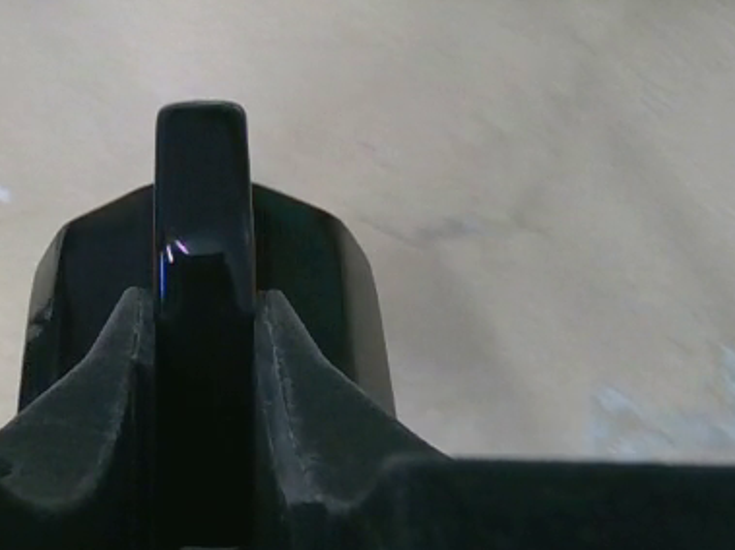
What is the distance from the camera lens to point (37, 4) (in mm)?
277

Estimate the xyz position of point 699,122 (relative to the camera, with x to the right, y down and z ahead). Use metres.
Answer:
(0.093, -0.044, 0.258)

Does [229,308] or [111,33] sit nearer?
[229,308]

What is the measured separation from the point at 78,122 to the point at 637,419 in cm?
20.8

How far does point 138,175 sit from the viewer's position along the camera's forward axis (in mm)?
286

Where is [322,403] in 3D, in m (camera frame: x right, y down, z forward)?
(-0.005, 0.014, 0.093)

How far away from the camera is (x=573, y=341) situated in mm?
279

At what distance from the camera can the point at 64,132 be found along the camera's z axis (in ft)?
0.94

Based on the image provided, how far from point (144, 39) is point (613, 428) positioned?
0.20 metres

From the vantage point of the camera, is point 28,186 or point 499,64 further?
point 28,186

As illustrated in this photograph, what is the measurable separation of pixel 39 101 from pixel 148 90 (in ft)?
0.14

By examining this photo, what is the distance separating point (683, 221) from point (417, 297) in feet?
0.27

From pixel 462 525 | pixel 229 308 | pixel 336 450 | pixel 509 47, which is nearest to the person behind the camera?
pixel 462 525

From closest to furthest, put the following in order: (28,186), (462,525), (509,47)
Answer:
(462,525), (509,47), (28,186)

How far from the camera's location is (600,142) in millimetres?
263

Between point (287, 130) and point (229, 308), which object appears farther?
point (287, 130)

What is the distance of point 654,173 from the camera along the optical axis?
263 mm

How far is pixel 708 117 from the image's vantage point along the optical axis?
25.7 cm

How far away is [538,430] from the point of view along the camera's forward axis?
0.29 meters

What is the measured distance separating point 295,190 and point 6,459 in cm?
21.2

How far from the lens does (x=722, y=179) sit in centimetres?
26.1

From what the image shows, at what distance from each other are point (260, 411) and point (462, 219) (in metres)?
0.19

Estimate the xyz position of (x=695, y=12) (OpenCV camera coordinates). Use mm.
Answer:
(91, -74, 251)
